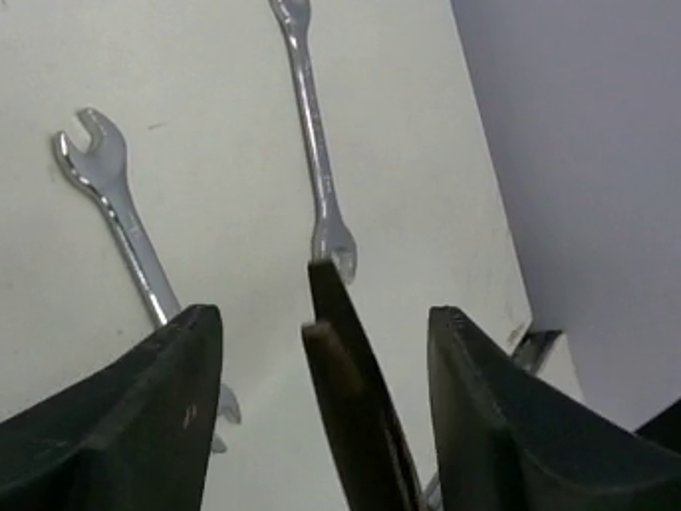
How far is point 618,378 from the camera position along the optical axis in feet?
2.49

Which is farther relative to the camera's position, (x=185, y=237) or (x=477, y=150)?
(x=477, y=150)

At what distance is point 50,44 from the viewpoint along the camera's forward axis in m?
0.30

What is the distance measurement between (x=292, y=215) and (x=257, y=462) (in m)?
0.13

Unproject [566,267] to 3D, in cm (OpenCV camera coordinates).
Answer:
(21.8, 1.1, 74.6)

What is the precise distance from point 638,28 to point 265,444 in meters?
0.48

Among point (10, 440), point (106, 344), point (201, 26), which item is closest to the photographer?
point (10, 440)

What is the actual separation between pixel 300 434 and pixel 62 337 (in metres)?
0.15

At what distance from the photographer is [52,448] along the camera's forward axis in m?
0.08

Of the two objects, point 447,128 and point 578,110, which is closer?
point 447,128

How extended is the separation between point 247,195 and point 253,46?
8.3 centimetres

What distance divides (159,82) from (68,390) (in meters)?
0.27

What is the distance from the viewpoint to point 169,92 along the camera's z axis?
35.2 cm

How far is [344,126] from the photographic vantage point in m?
0.48

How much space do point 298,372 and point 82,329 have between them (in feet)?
0.46

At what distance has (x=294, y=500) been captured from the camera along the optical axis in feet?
1.28

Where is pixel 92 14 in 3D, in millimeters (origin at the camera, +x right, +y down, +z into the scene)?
(-102, -99, 318)

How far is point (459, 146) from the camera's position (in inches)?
24.92

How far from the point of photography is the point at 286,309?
1.331 feet

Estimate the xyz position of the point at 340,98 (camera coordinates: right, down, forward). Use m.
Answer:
(0.000, -0.097, 0.479)

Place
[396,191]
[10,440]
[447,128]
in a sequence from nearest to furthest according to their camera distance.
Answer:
[10,440], [396,191], [447,128]

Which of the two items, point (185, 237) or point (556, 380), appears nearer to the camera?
point (185, 237)

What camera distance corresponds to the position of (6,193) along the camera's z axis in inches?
10.83
